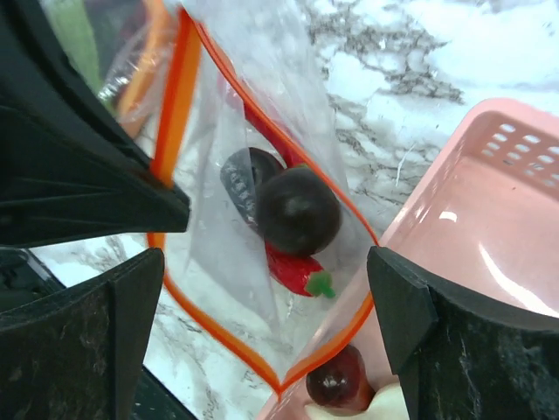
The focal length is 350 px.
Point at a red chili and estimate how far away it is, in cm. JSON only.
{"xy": [303, 276], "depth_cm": 24.0}
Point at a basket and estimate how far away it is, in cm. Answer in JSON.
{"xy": [478, 222], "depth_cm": 26.8}
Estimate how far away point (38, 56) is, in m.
0.113
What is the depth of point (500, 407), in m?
0.066
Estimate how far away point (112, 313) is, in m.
0.101
